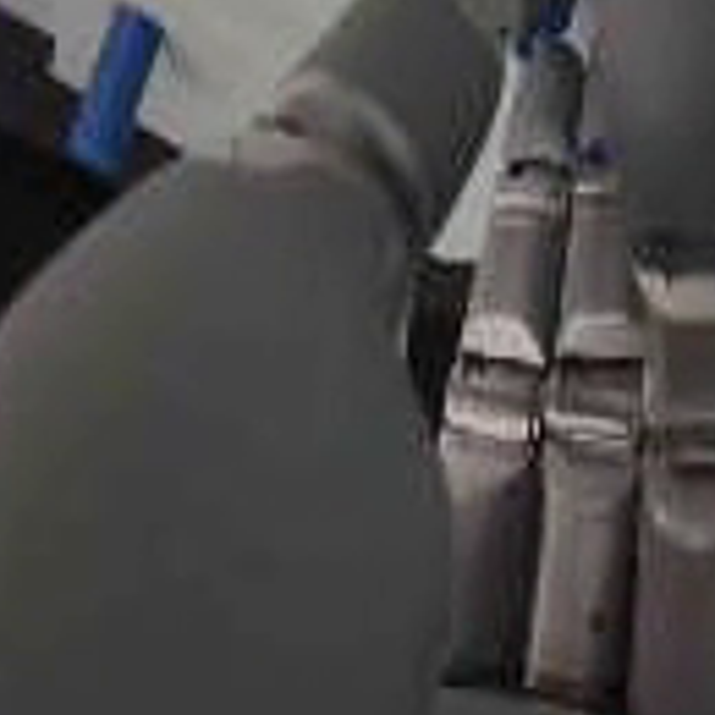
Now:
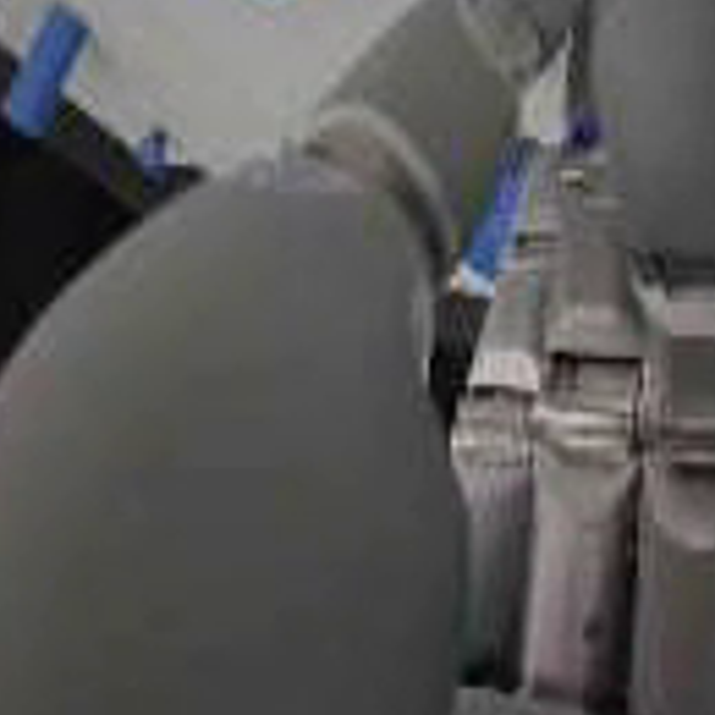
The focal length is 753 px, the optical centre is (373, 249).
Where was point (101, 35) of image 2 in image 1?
[179, 38]
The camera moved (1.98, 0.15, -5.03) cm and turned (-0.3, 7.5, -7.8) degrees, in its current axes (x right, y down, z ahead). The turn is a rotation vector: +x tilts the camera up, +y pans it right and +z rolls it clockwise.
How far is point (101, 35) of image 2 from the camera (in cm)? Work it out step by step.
Same point in image 1: (179, 38)
Lens distortion: too large to triangulate
Depth ~ 24.8 cm
